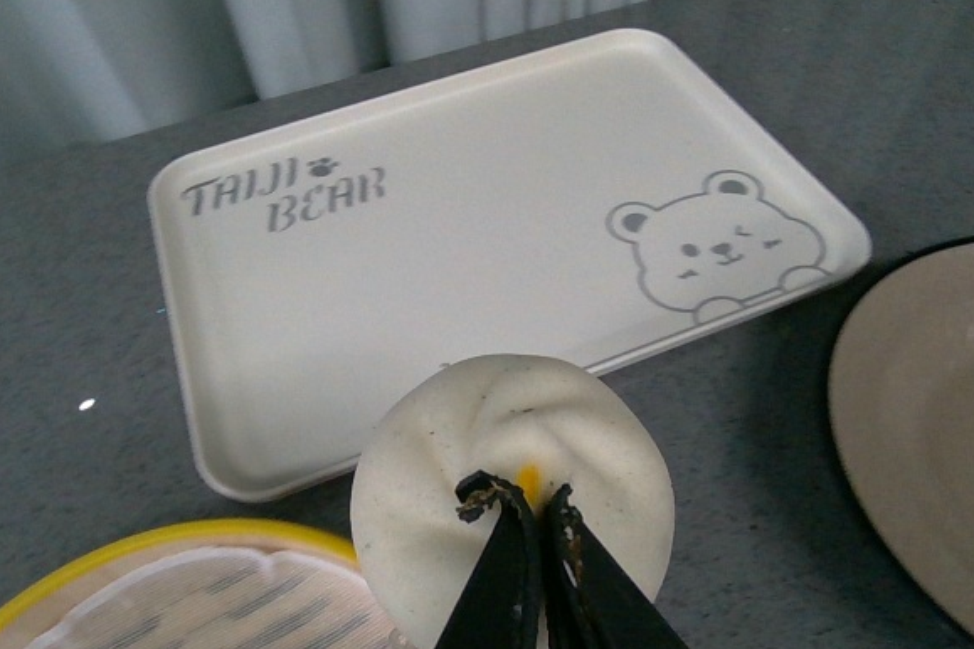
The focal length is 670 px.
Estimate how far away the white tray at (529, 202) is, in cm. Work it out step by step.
Actual size ≈ 37.7 cm
Edges: (175, 346), (764, 131)
Apparent size = √((764 − 175)² + (346 − 131)²) = 627 px
Depth = focal length × actual size ÷ apparent size = 670 × 37.7 ÷ 627 = 40.3 cm
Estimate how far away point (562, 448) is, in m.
0.108
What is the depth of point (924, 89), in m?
0.452
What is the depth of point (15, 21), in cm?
41.3
